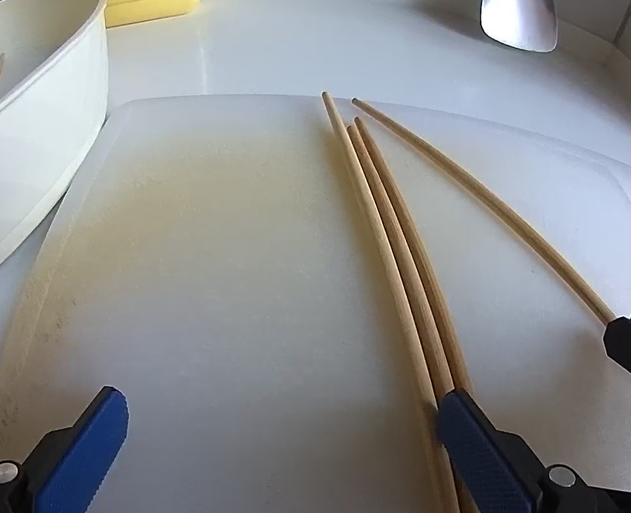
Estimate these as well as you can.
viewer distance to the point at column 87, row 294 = 13cm
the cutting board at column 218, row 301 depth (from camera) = 14cm
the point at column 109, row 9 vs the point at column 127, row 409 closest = The point at column 127, row 409
